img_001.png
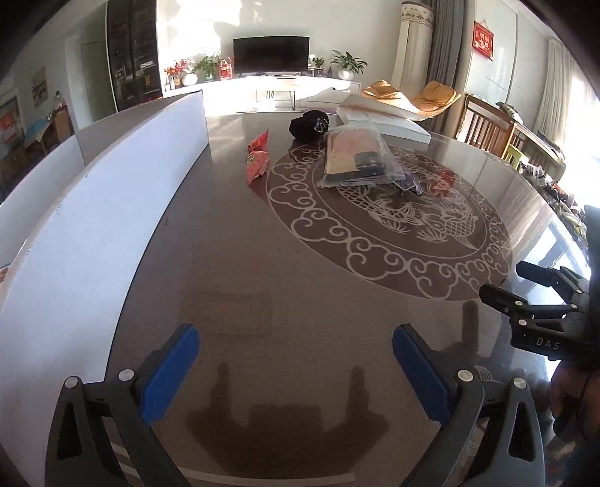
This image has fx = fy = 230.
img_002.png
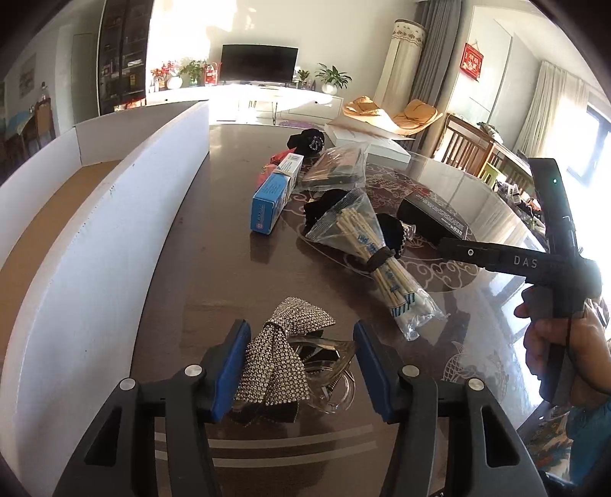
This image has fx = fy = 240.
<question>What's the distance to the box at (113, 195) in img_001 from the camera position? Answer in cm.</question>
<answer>13.9 cm</answer>
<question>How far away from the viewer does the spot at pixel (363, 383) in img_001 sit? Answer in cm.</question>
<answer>13.2 cm</answer>
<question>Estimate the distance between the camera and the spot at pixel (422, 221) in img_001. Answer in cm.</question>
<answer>23.6 cm</answer>
